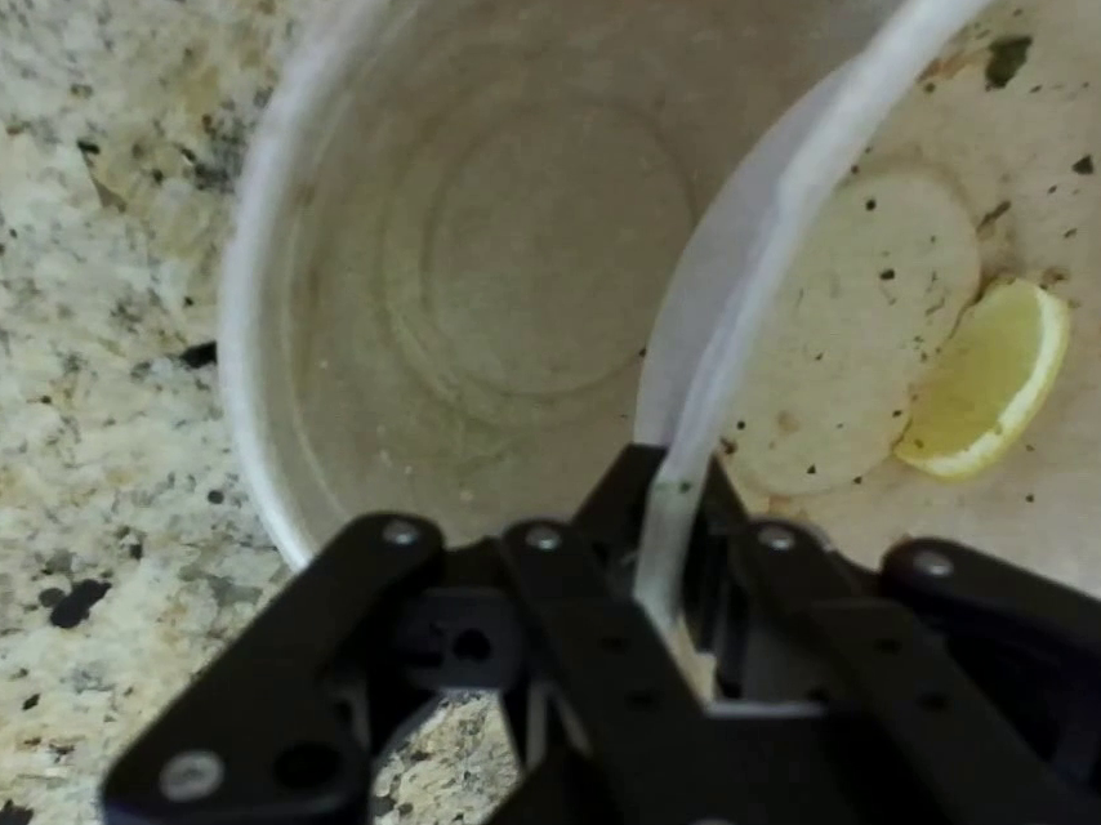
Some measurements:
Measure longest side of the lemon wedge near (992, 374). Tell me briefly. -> About 5.4 cm, I think.
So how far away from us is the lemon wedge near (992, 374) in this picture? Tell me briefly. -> 24.9 cm or so.
